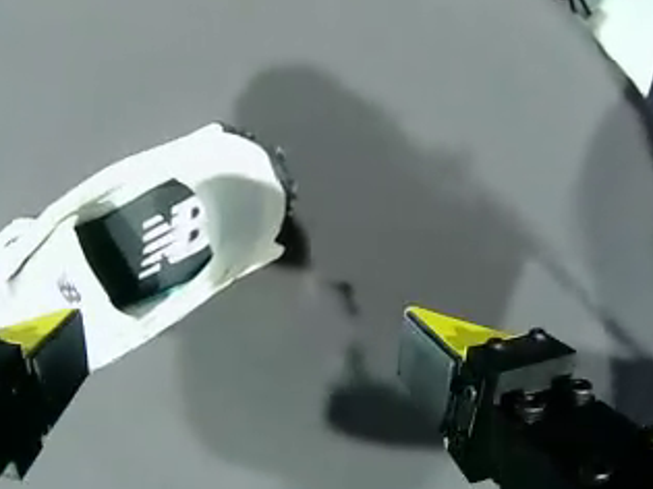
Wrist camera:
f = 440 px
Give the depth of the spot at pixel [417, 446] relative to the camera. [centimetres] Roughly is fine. Maybe 32 centimetres.
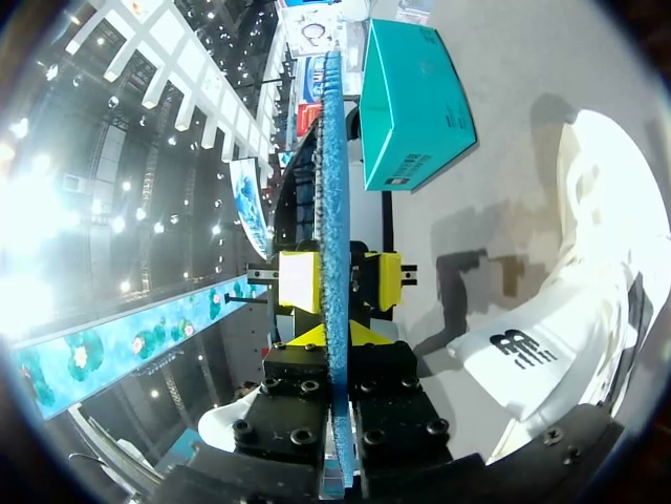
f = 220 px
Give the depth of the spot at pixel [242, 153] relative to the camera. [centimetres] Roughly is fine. Maybe 688 centimetres.
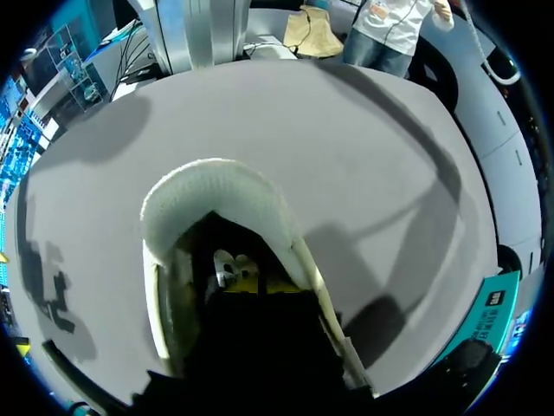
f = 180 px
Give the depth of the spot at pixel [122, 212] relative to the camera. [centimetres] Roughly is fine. Maybe 15 centimetres.
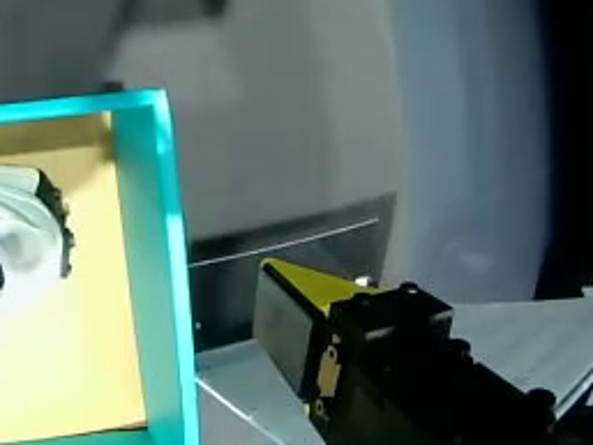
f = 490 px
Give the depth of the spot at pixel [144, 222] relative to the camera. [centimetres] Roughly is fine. Maybe 28 centimetres.
